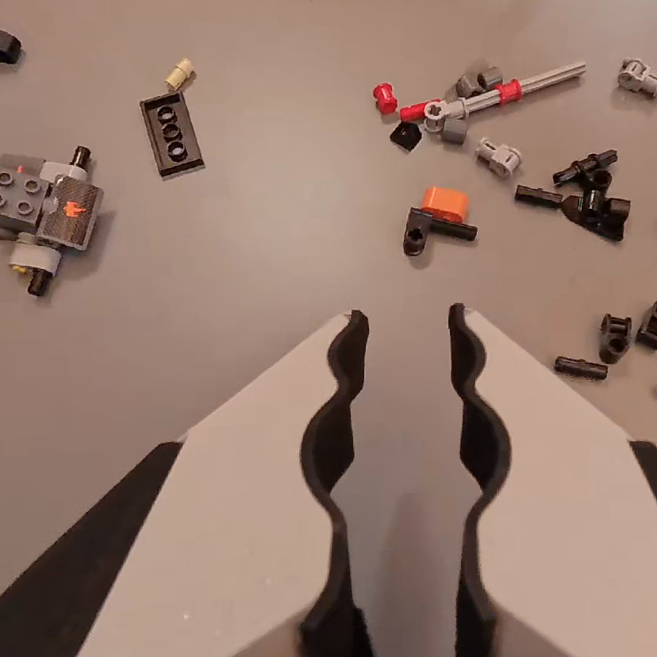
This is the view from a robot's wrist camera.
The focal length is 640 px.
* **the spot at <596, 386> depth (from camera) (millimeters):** 194
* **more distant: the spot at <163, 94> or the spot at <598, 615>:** spot at <163, 94>
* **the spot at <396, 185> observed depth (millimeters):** 231
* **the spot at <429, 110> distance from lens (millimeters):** 233
